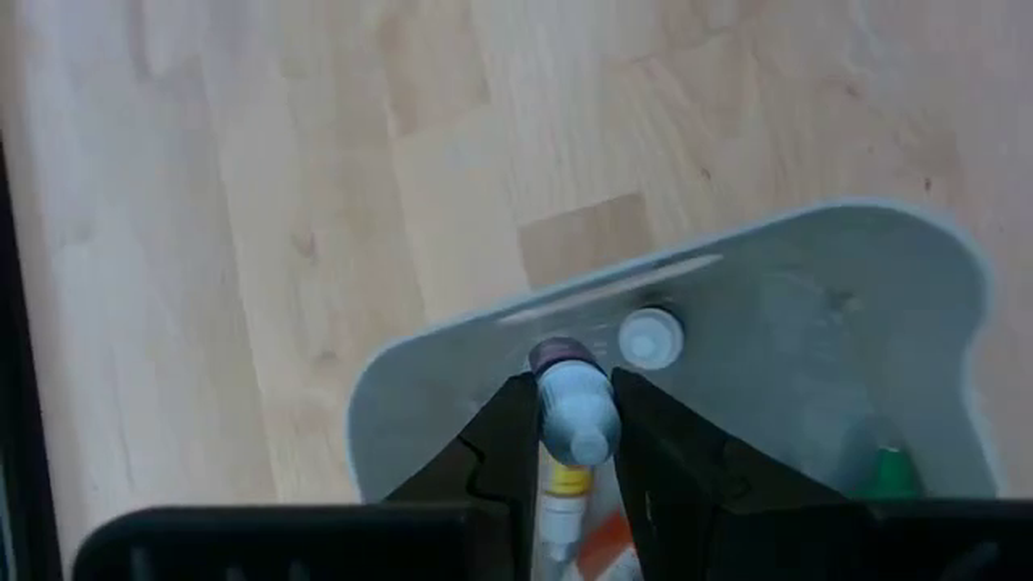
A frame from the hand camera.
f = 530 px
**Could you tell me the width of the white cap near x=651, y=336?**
1.7cm.

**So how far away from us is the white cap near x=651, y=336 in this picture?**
14.5cm.

